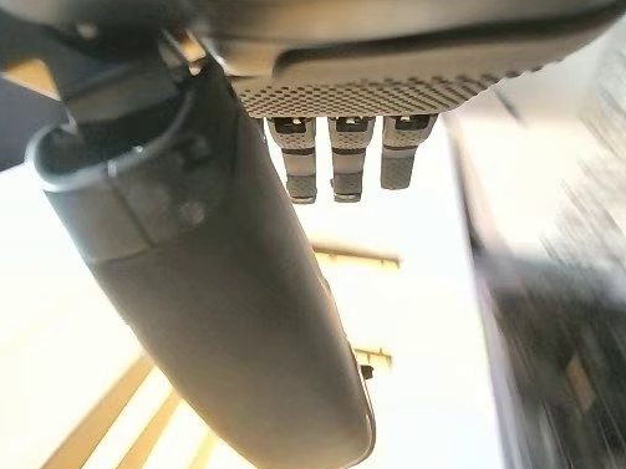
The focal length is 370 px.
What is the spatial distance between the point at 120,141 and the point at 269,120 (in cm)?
6.9

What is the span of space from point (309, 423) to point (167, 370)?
0.031 m

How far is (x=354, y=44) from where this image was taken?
52 mm

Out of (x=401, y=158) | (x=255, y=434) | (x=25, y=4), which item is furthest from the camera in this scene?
(x=401, y=158)

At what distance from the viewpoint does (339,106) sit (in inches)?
3.40

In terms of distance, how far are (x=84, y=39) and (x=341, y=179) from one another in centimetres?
12.5

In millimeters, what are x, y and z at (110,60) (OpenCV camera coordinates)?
(-24, -21, 48)

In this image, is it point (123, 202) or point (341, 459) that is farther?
point (341, 459)

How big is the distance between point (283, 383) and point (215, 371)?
0.042ft

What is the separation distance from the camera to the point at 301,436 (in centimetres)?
7.7

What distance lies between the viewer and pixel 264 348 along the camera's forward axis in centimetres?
6.3

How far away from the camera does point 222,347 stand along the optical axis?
0.202 ft

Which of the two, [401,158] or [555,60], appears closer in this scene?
[555,60]

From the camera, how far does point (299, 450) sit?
0.079 meters

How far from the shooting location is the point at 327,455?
0.083 metres

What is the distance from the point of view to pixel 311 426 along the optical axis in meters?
0.076

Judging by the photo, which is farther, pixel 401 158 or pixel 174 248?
pixel 401 158

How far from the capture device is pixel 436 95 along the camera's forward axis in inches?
3.05

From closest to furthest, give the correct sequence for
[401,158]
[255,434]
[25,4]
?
[25,4], [255,434], [401,158]

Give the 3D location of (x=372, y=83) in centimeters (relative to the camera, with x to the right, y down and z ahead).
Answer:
(1.1, -2.7, 7.1)

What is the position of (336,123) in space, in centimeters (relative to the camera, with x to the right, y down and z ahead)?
(0.8, -3.6, 12.6)
